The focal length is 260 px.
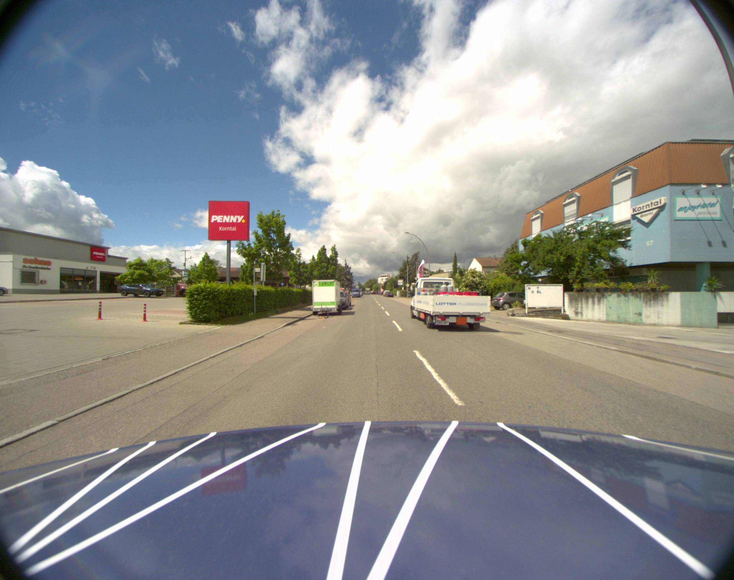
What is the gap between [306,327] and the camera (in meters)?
12.5

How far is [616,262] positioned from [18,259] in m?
54.2

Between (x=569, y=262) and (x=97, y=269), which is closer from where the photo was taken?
(x=569, y=262)

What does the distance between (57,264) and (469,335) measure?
45.5 metres

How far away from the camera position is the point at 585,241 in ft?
57.1

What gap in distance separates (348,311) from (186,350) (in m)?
13.6

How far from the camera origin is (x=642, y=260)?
17.6 meters

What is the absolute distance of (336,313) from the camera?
1960 centimetres

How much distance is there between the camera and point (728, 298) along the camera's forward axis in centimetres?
1612

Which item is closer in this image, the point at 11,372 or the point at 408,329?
the point at 11,372

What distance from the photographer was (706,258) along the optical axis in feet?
52.5

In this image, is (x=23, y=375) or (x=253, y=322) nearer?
(x=23, y=375)

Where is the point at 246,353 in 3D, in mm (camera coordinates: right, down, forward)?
(-3492, 1738, 7356)

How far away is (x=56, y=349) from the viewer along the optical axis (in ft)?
22.1

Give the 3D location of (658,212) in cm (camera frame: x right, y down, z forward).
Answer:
(1865, -517, 1655)

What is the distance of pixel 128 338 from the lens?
845 cm

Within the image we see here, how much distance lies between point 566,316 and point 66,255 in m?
57.9

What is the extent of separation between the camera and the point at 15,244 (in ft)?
100

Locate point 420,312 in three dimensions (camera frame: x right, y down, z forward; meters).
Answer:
(2.36, 0.90, 11.62)

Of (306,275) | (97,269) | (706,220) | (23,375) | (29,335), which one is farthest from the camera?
(97,269)

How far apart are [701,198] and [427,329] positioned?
66.0ft

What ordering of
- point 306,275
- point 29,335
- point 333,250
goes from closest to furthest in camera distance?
point 29,335
point 306,275
point 333,250

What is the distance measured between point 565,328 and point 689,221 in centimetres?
1274
